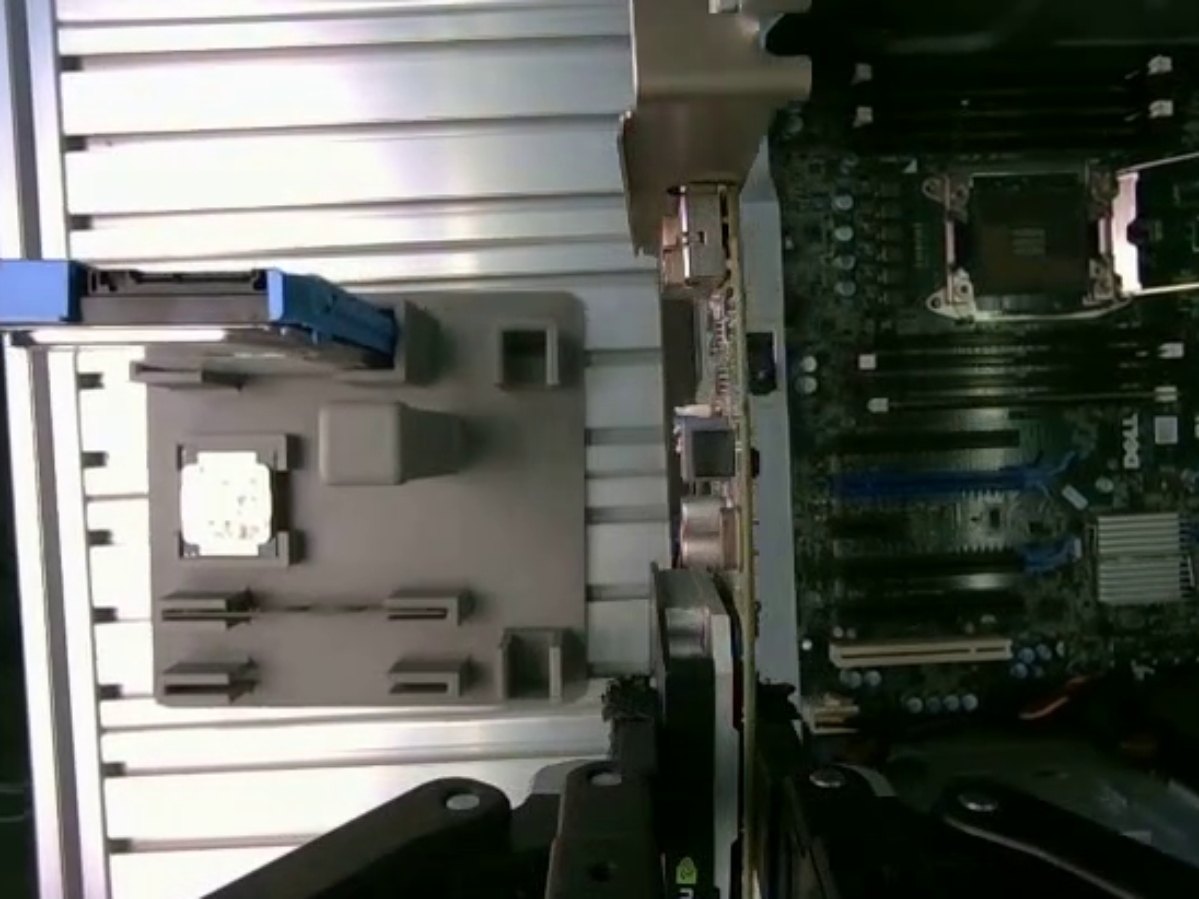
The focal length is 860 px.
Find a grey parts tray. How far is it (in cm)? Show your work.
Location: (370, 536)
Edge pixels: (151, 501), (582, 497)
Size in the image = sqrt((582 - 151)^2 + (501 - 497)^2) = 431 px
True size ≈ 21.5 cm
Distance from the camera = focal length * true size / size in the image = 860 * 21.5 / 431 = 42.9 cm
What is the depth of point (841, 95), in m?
0.41
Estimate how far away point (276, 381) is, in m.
0.43
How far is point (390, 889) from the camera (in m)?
0.09
